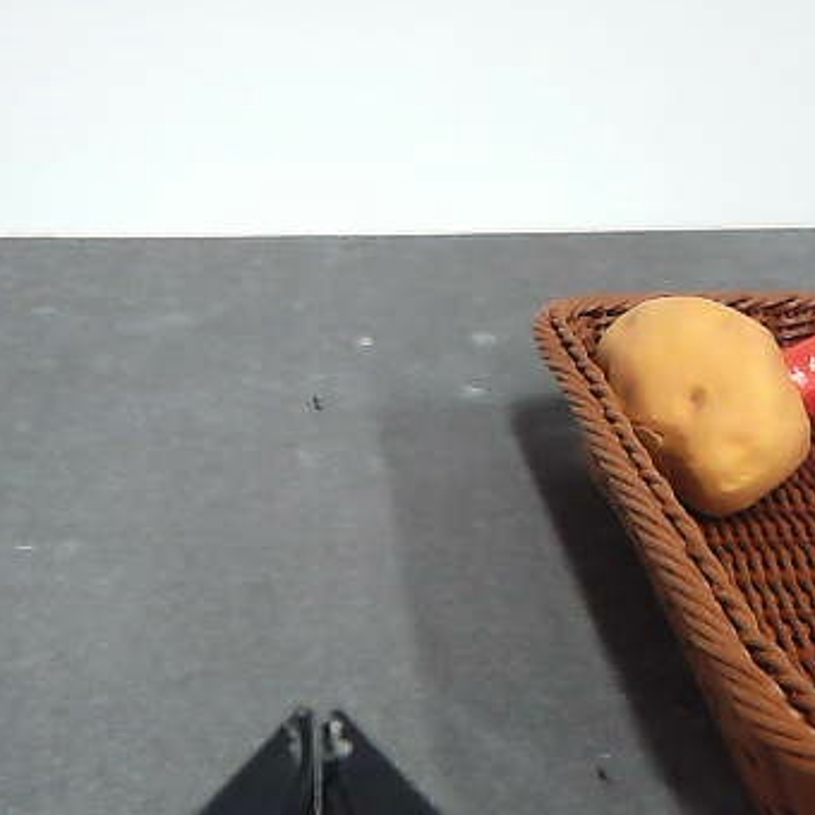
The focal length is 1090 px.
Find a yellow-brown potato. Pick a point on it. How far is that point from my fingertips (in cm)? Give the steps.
Where the fingertips would meet: pixel (317, 748), depth ≈ 13.3 cm
Yellow-brown potato: pixel (696, 372), depth ≈ 37.5 cm
Forward = object depth − fingertip depth = 37.5 − 13.3 = 24.2 cm
Right of the fingertips ≈ 13.0 cm
Down from the fingertips ≈ -8.1 cm
Distance = √(forward² + right² + down²) = √(24.2² + 13.0² + (-8.1)²) = 28.6 cm
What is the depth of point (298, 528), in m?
0.41
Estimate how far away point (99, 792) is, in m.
0.29
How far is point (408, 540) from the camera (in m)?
0.40
